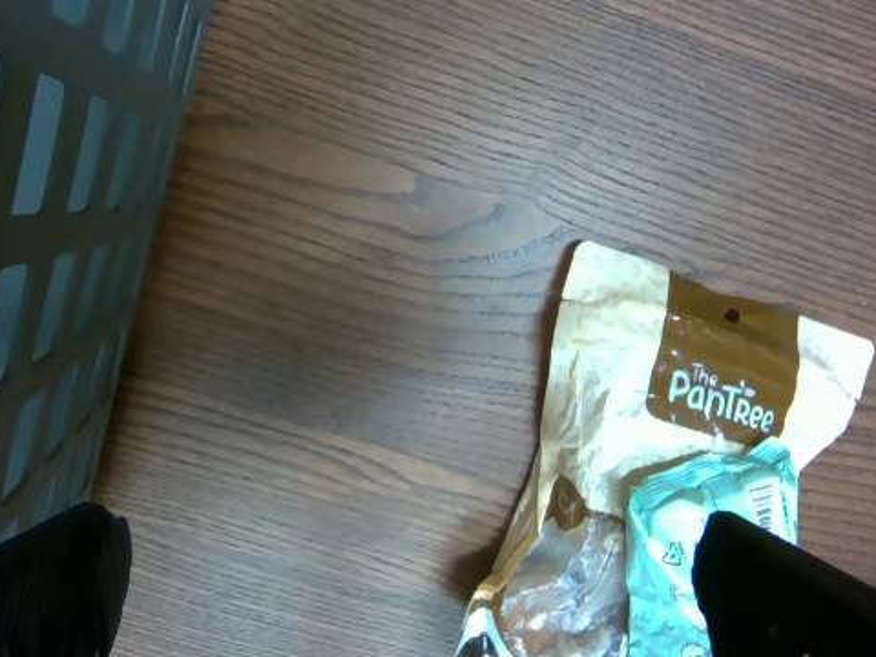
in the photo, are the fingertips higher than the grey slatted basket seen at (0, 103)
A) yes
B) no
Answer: B)
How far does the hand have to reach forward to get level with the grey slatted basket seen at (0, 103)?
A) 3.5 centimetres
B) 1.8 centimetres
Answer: A)
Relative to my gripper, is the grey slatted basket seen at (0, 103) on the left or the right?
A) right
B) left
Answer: B)
